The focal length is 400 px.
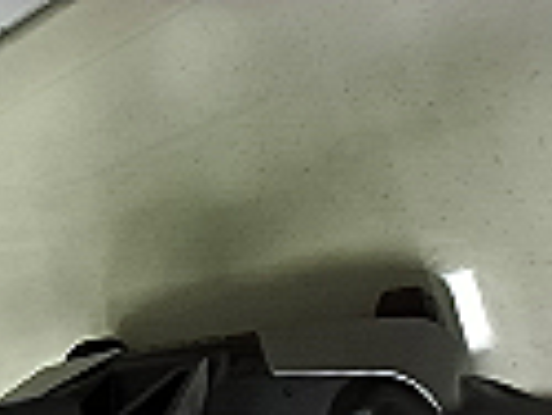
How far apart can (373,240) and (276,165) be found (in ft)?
0.68

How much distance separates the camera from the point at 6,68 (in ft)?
3.20

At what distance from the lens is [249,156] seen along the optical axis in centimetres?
70.8

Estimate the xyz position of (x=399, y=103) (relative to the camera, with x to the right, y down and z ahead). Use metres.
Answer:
(0.189, -0.159, 0.610)

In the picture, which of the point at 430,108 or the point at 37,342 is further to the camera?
the point at 37,342

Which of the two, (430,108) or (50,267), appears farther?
(50,267)

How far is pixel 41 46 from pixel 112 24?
220 mm

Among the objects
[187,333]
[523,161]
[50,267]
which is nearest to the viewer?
[523,161]

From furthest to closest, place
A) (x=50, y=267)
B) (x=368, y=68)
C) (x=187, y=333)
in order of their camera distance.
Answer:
1. (x=50, y=267)
2. (x=187, y=333)
3. (x=368, y=68)

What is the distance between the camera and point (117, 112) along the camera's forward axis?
0.83 m

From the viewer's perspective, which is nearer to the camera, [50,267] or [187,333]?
[187,333]

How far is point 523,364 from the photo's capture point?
536 mm

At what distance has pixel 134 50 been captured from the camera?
0.81 metres

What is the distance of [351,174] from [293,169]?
3.87 inches

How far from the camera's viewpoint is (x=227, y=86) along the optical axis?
726mm

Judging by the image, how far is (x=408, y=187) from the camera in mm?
605

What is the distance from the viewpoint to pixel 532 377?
0.53 m

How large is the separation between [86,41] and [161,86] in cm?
23.6

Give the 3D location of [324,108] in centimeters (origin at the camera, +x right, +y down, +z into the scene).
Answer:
(8.0, -16.4, 65.6)

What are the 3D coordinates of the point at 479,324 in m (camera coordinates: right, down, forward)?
(0.287, 0.165, 0.561)

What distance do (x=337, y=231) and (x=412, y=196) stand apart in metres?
0.13

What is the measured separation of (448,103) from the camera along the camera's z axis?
0.58 meters

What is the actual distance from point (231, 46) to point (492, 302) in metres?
0.60
